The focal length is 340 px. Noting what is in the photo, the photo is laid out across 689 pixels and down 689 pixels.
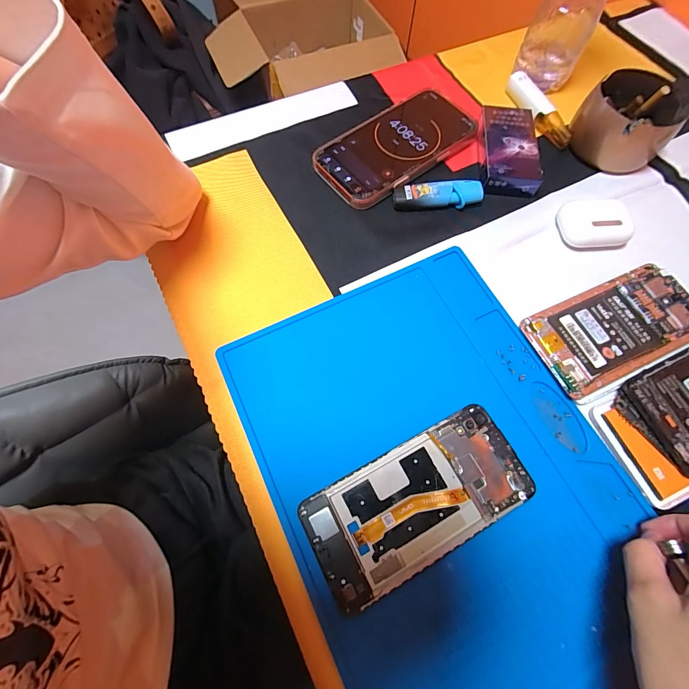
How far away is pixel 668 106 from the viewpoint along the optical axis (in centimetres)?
33.4

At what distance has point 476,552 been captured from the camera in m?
0.222

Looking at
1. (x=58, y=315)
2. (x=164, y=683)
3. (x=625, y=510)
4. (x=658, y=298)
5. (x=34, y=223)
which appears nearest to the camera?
(x=34, y=223)

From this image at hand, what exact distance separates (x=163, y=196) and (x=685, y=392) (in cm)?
41.3

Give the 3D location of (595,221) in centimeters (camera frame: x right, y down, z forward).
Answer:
(22.1, -10.8, 29.8)

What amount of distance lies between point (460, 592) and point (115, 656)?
0.295 meters

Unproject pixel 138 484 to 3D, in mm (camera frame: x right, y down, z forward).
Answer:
(-245, 166, 404)

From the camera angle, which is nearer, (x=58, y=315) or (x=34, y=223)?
(x=34, y=223)

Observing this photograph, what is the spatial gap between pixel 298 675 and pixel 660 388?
0.441 meters

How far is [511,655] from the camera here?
20.2 centimetres

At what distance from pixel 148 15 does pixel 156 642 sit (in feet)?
3.605

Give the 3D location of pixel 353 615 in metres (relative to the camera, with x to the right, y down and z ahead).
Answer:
(0.005, 0.164, 0.205)

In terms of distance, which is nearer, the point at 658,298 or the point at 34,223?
the point at 34,223

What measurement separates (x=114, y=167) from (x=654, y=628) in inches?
14.66

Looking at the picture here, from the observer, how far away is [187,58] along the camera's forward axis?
0.776 metres

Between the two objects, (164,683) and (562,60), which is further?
(562,60)

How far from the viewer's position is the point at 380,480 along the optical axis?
23.3 centimetres

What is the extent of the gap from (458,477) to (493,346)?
0.108 m

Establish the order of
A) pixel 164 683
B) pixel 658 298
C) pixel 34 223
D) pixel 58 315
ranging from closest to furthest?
pixel 34 223, pixel 658 298, pixel 164 683, pixel 58 315

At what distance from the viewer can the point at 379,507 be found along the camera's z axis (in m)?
0.227

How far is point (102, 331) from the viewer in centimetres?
114.2

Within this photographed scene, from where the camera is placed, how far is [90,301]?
111.5cm

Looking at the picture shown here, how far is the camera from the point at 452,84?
0.391 metres
